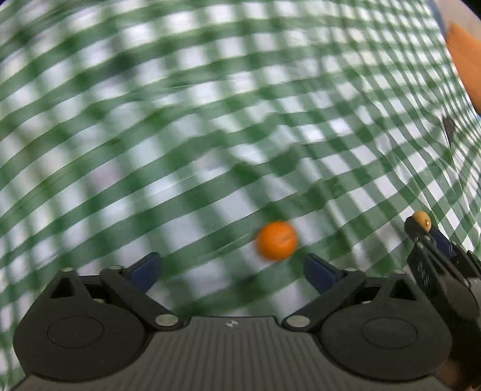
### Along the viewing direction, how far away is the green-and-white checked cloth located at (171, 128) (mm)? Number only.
257

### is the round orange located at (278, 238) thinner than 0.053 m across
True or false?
true

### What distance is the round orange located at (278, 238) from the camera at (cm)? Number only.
19.1

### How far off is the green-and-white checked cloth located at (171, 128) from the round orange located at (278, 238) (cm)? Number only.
18.0

